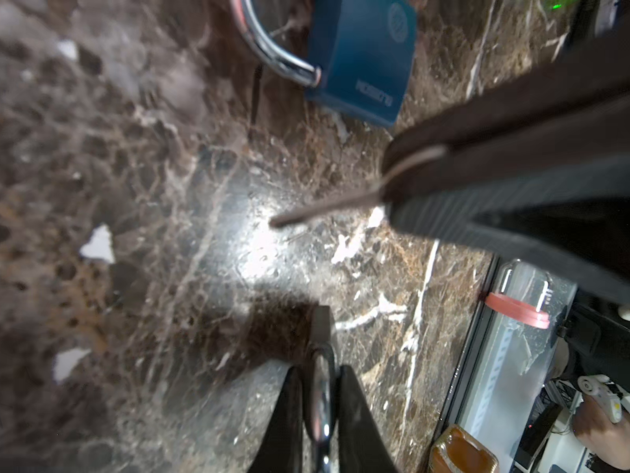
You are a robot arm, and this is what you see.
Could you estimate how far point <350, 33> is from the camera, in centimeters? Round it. 7 centimeters.
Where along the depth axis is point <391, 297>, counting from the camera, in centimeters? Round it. 14 centimeters.
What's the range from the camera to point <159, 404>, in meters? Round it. 0.08 meters.
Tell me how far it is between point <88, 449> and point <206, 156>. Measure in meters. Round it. 0.08 meters.
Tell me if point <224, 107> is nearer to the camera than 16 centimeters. Yes.
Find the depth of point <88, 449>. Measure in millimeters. 74 millimeters.
